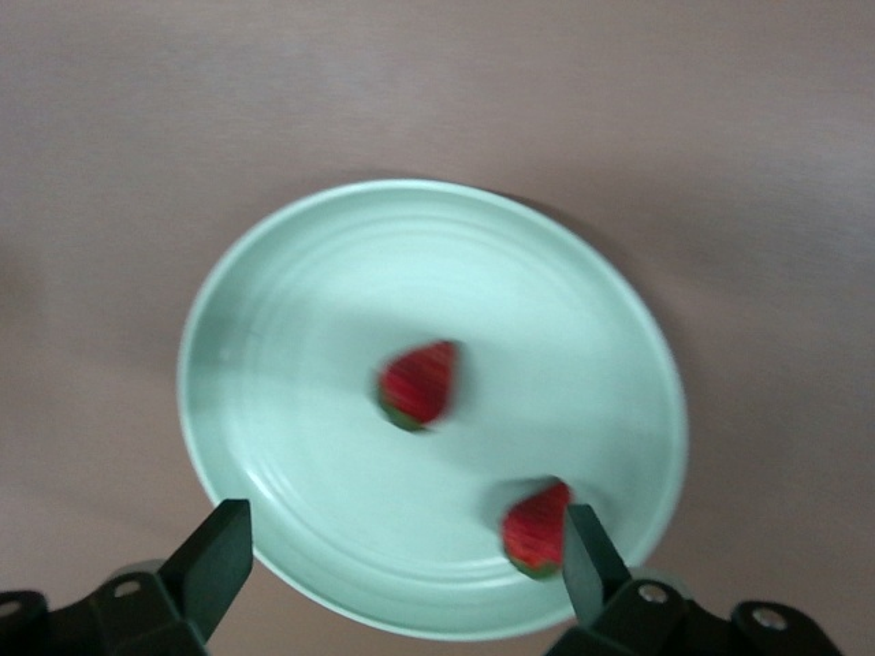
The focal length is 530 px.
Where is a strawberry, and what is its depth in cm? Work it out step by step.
Pixel: (533, 522)
Edges: (527, 574), (539, 492)
Size in pixels = sqrt((539 - 527)^2 + (574 - 492)^2) = 83 px
Real size: about 3.3 cm
Distance from the camera = focal length * real size / size in pixels = 530 * 3.3 / 83 = 21.1 cm
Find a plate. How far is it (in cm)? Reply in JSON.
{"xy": [375, 515], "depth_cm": 24.7}
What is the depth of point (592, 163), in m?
0.188
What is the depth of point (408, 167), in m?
0.200
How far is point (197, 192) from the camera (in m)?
0.218
